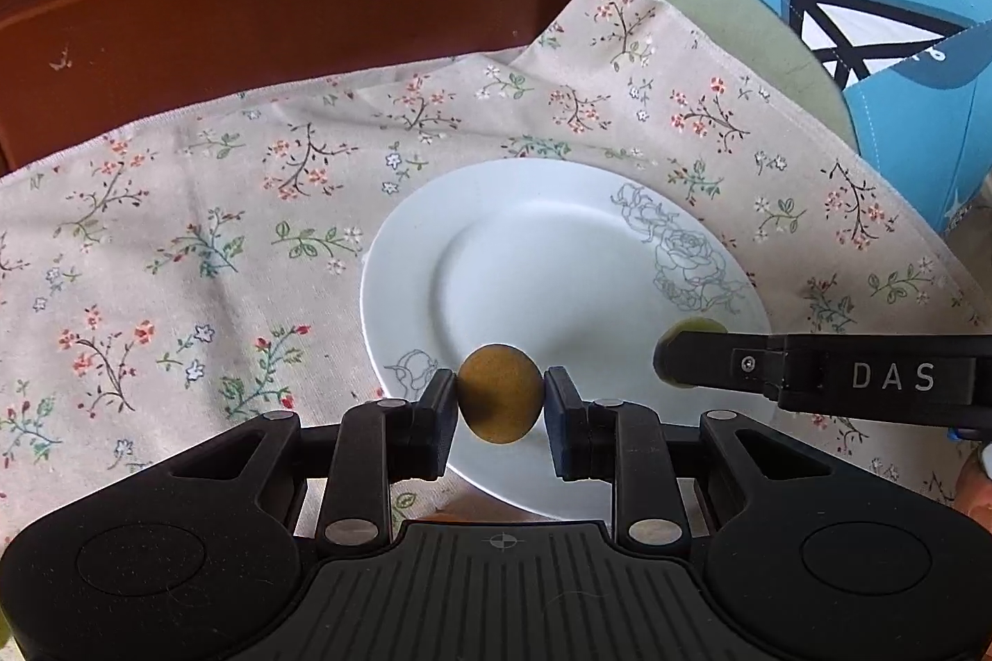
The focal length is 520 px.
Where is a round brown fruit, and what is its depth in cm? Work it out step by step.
Location: (499, 394)
Edge pixels: (499, 344), (499, 444)
Apparent size = 444 - 344 = 100 px
Real size ≈ 2.9 cm
Depth = focal length * real size / apparent size = 520 * 2.9 / 100 = 15.1 cm
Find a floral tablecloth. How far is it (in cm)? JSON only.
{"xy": [155, 262], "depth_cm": 21.1}
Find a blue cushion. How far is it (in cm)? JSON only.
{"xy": [851, 6], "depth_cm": 22.5}
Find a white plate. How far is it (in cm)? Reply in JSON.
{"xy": [560, 262], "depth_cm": 26.4}
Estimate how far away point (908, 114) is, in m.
0.215
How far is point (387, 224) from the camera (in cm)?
24.4
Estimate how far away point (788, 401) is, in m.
0.109
